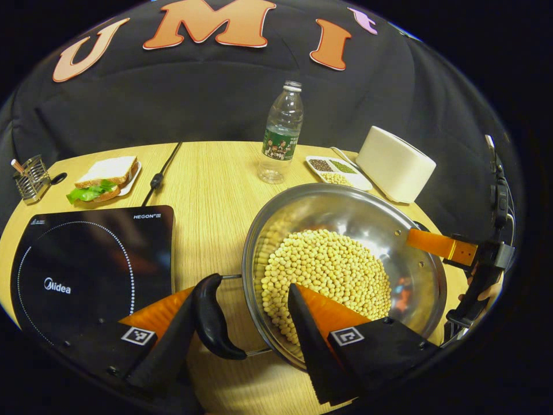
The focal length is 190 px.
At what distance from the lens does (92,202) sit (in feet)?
0.589

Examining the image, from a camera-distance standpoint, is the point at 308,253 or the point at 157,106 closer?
the point at 308,253

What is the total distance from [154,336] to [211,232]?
17.9 cm

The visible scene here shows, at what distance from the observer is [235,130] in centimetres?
50.5

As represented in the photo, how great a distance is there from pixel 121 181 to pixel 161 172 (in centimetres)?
8.4

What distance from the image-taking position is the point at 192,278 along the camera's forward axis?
0.169m

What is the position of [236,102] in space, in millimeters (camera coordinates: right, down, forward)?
(-100, -340, 438)

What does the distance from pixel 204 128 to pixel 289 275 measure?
1.618ft

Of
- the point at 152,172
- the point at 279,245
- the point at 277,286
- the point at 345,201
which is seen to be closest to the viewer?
the point at 277,286

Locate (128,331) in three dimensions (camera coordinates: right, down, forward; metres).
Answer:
(-0.069, 0.071, 0.048)

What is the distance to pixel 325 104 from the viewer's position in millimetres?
528

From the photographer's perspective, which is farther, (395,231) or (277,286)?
(395,231)

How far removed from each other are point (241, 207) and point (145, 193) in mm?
164

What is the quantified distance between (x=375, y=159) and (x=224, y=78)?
479mm

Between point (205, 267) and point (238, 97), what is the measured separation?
496mm

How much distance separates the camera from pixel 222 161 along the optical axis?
14.96 inches

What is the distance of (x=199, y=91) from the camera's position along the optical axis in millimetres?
372

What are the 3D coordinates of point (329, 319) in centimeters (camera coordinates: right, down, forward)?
(3.5, 7.5, 8.9)

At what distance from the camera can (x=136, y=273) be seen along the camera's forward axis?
0.108 m

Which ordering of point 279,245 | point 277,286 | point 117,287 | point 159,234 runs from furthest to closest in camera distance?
point 279,245, point 277,286, point 159,234, point 117,287

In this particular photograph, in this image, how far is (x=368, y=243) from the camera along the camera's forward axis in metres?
0.256

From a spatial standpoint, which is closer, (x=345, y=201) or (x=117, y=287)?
(x=117, y=287)

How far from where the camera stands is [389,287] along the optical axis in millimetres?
209
